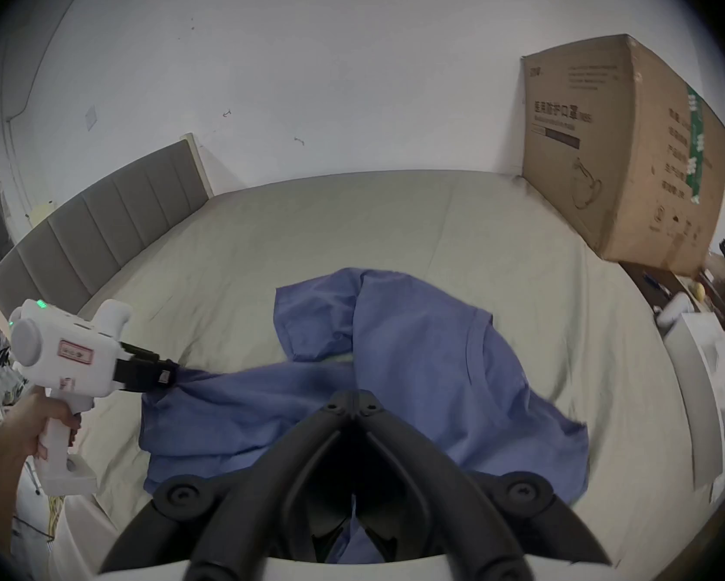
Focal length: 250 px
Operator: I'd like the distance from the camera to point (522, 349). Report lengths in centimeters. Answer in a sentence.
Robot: The camera sees point (522, 349) at a depth of 26.1 centimeters.
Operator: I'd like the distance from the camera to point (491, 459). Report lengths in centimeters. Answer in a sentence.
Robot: The camera sees point (491, 459) at a depth of 15.8 centimeters.
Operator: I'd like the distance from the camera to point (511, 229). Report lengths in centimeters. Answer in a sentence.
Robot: The camera sees point (511, 229) at a depth of 47.5 centimeters.
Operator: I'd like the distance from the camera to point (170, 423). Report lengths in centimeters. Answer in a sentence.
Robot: The camera sees point (170, 423) at a depth of 21.4 centimeters.
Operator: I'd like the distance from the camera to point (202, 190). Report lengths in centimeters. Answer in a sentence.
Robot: The camera sees point (202, 190) at a depth of 104.0 centimeters.
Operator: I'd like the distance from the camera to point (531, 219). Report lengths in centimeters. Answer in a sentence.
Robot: The camera sees point (531, 219) at a depth of 50.9 centimeters.
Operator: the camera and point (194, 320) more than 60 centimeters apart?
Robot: Nope.
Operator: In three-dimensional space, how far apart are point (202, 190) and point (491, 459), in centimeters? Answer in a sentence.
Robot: The estimated distance from point (491, 459) to point (202, 190) is 145.1 centimeters.
